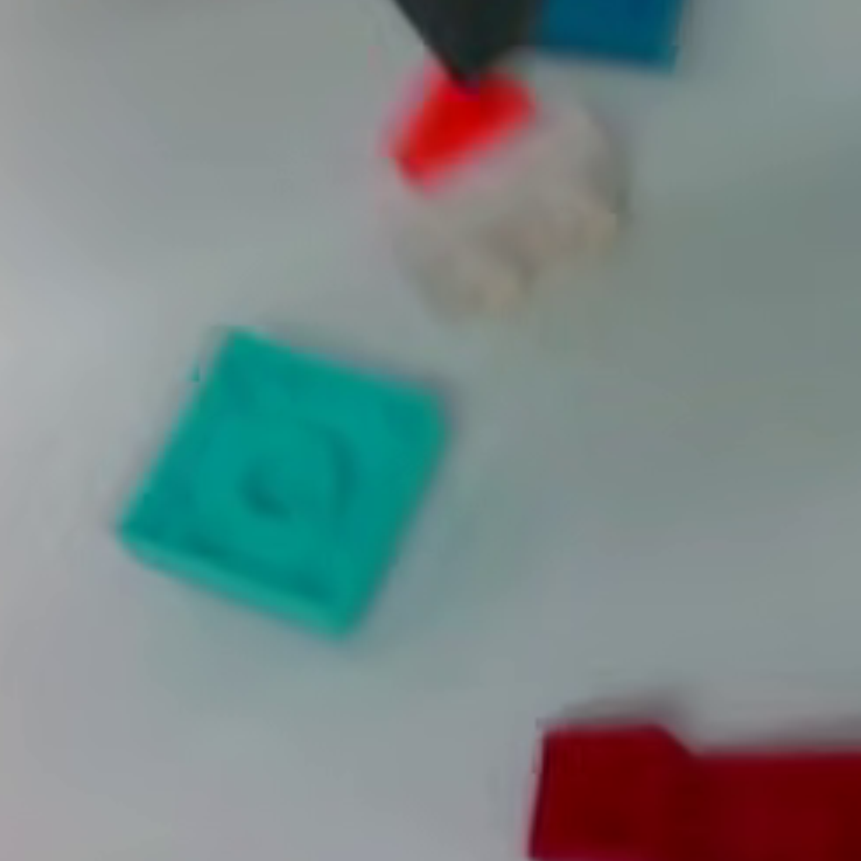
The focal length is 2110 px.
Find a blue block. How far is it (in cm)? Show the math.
Pixel: (292, 477)
Edge pixels: (233, 597), (338, 364)
Size in pixels = sqrt((338 - 233)**2 + (597 - 364)**2) = 256 px
True size ~ 3.4 cm
Distance from the camera = focal length * true size / size in pixels = 2110 * 3.4 / 256 = 28.0 cm
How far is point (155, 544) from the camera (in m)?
0.267
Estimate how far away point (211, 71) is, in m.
0.320
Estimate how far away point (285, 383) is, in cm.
27.9
